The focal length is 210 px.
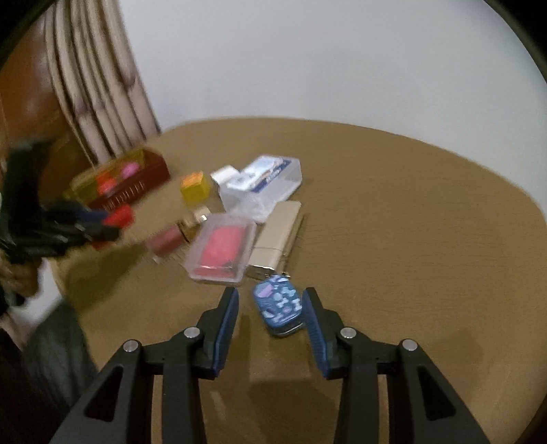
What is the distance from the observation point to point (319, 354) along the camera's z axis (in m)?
0.067

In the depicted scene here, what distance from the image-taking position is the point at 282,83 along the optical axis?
467mm

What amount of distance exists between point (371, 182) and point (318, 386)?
0.818 ft

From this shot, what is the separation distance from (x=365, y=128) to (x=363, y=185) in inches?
9.63

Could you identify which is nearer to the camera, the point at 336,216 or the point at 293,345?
the point at 293,345

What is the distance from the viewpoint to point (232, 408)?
10.1cm

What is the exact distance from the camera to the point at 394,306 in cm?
14.1

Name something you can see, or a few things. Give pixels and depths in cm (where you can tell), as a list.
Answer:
- small blue patterned tin (278,306): 13.9 cm
- curtain (98,88)

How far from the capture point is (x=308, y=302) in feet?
0.323

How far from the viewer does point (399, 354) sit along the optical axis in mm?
56

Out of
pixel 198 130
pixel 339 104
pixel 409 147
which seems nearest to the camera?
pixel 409 147

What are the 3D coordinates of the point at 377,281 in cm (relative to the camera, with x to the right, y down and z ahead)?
(9.0, 5.0, 16.1)

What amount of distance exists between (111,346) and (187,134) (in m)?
0.613

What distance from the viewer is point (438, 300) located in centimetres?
13.1

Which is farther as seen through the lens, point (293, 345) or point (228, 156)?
point (228, 156)

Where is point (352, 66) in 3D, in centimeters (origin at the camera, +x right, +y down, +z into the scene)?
(17.2, -33.9, 34.0)

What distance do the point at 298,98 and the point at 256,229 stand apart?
41.4 centimetres

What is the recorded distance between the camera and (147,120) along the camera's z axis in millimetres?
874
